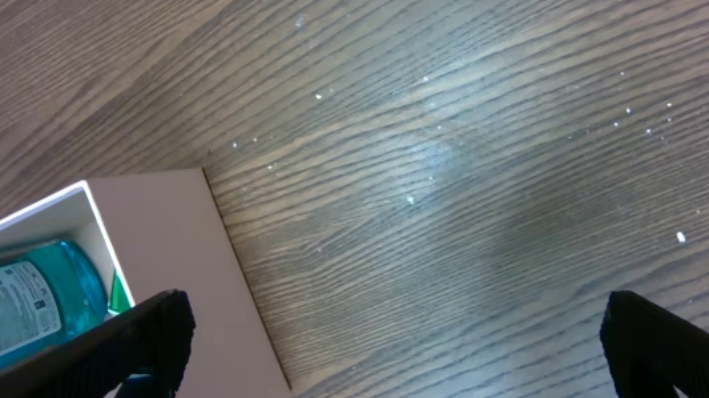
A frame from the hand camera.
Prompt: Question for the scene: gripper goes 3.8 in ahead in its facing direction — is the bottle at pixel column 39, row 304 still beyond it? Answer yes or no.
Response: Yes

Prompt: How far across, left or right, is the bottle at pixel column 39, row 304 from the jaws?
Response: 25.4 cm to the left

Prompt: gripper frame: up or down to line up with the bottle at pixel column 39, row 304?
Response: Down

